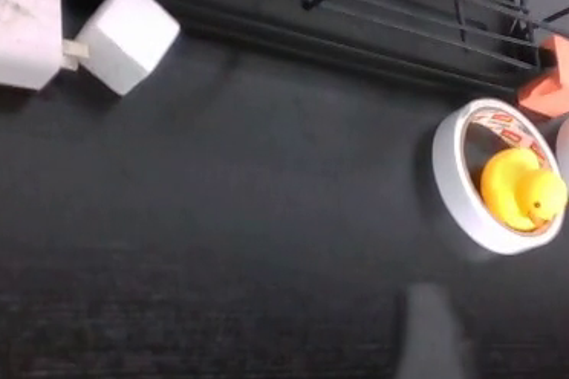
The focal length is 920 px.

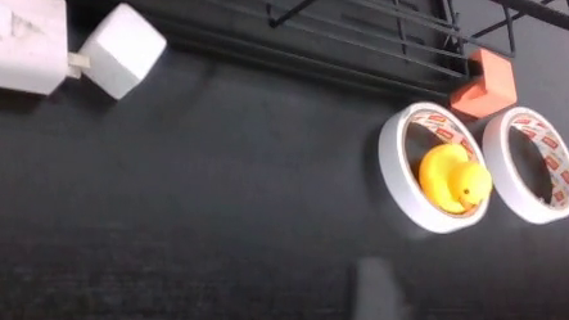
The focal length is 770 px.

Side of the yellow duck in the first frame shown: right.
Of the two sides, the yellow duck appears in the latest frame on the right.
